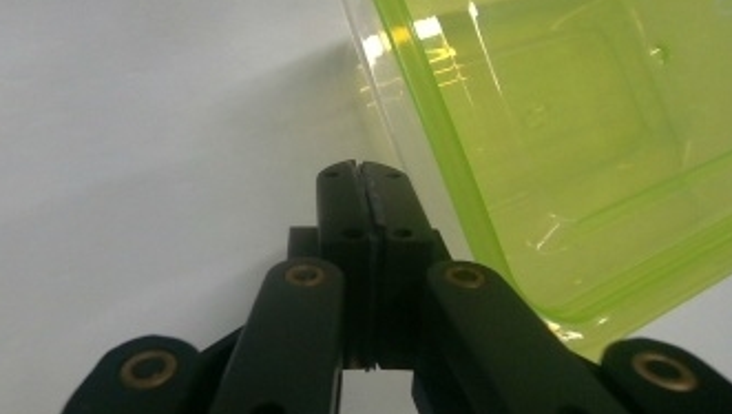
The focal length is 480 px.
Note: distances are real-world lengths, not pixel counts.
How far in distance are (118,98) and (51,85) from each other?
0.02m

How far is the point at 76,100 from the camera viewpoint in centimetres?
13.2

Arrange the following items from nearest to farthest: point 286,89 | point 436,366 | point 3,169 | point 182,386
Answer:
point 182,386 → point 436,366 → point 3,169 → point 286,89

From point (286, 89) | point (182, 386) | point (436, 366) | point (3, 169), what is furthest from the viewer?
point (286, 89)

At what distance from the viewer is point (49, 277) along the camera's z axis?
0.401 feet

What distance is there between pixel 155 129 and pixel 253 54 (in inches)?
1.60

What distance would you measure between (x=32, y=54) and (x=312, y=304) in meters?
0.12

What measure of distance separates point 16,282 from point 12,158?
0.112ft

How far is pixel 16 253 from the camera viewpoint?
0.12 m

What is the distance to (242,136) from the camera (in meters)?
0.15

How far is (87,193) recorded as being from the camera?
0.13m

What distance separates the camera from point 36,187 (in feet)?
0.41

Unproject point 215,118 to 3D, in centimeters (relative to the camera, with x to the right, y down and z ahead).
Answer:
(-4.7, -2.8, 14.7)

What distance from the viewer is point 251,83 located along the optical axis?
154 millimetres

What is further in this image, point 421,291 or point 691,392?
point 421,291

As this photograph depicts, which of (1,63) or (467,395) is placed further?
(1,63)

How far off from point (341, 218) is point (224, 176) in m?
0.07

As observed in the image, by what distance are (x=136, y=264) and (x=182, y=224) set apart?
0.02 metres

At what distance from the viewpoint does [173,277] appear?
134 mm

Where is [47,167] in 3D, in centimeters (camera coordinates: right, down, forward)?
(-8.9, -1.1, 12.7)

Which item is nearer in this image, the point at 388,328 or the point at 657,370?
the point at 657,370

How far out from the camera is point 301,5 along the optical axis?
165 mm

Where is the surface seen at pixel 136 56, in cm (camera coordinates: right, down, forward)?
(-7.0, -4.6, 14.1)
